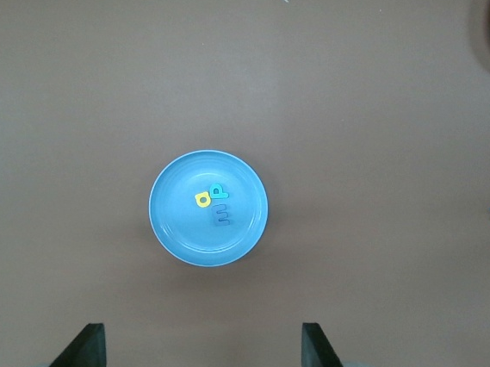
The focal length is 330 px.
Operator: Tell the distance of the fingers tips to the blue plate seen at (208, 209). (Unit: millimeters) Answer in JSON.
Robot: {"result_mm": 409}
